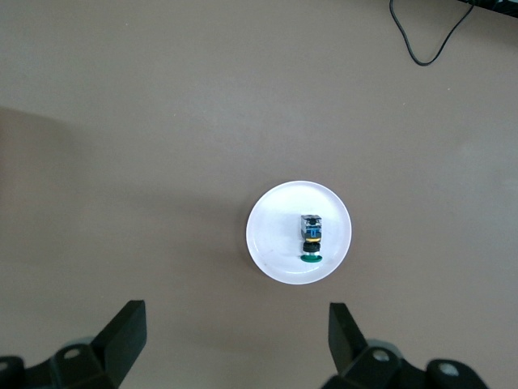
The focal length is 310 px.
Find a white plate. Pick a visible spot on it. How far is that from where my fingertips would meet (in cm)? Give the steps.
Where the fingertips would meet: pixel (240, 309), depth ~ 16.4 cm
White plate: pixel (273, 239), depth ~ 55.5 cm
Ahead = object depth - fingertip depth = 55.5 - 16.4 = 39.1 cm
Right of the fingertips ~ 3.4 cm
Down from the fingertips ~ 1.7 cm
Total distance = sqrt(ahead**2 + right**2 + down**2) = sqrt(39.1**2 + 3.4**2 + 1.7**2) = 39.3 cm
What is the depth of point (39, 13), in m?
0.496
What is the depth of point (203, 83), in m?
0.522
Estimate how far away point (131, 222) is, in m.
0.543
